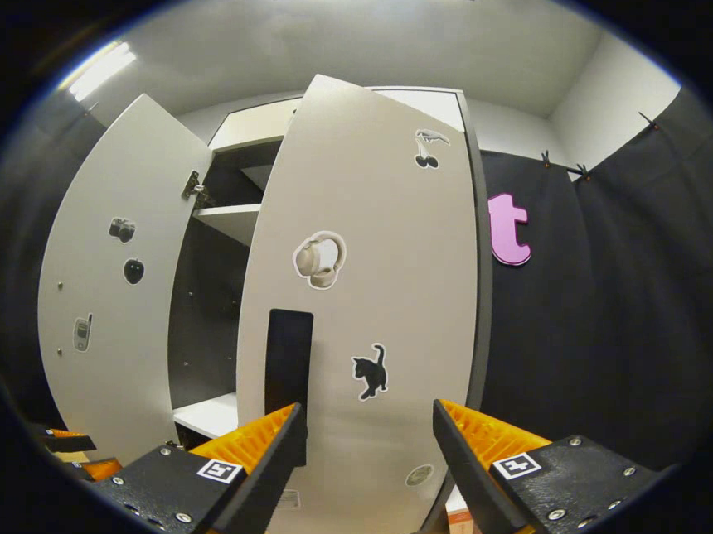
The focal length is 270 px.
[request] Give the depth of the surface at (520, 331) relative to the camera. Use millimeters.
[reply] about 648 mm
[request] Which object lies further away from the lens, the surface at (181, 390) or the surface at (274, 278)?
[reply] the surface at (181, 390)
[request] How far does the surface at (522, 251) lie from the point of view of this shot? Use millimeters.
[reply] about 720 mm
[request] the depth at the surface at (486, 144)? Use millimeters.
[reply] about 1331 mm
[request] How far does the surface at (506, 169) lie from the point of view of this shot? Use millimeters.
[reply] about 816 mm
